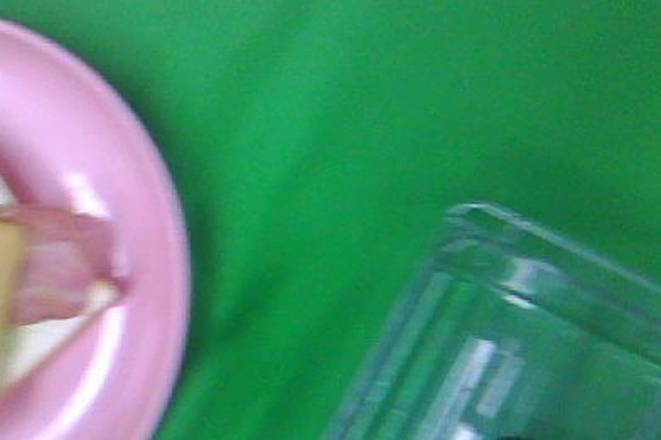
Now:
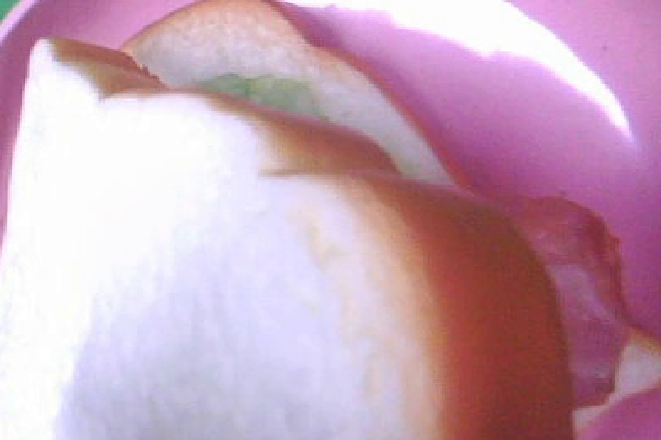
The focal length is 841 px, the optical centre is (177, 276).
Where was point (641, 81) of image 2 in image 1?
[107, 153]
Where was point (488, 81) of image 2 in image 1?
[35, 146]
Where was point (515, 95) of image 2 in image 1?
[49, 155]
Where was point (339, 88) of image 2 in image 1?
out of view
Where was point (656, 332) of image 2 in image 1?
[118, 284]
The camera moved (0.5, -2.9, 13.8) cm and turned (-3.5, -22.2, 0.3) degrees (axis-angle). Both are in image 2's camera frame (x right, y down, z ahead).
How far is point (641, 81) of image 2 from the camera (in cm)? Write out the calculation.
In image 1: (107, 153)
Lens distortion: small
Corrected for the turn = (107, 153) rotated by (3.5, 22.2, -0.3) degrees = (442, 92)
Parallax in x = 442 - 641 = -199 px
Pixels from centre = 442 - 177 = 265 px
Depth = (focal length * move right - pixels from centre * move ahead) / parallax = (841 * 0.5 - 265 * 13.8) / (-199) = (420.5 - 3657) / (-199) = -3236.5 / (-199) = 16.3 cm
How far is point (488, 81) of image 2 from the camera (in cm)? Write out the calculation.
In image 1: (35, 146)
Lens distortion: small
Corrected for the turn = (35, 146) rotated by (3.5, 22.2, -0.3) degrees = (365, 90)
Parallax in x = 365 - 488 = -123 px
Pixels from centre = 365 - 177 = 188 px
Depth = (focal length * move right - pixels from centre * move ahead) / parallax = (841 * 0.5 - 188 * 13.8) / (-123) = (420.5 - 2594.4) / (-123) = -2173.9 / (-123) = 17.7 cm
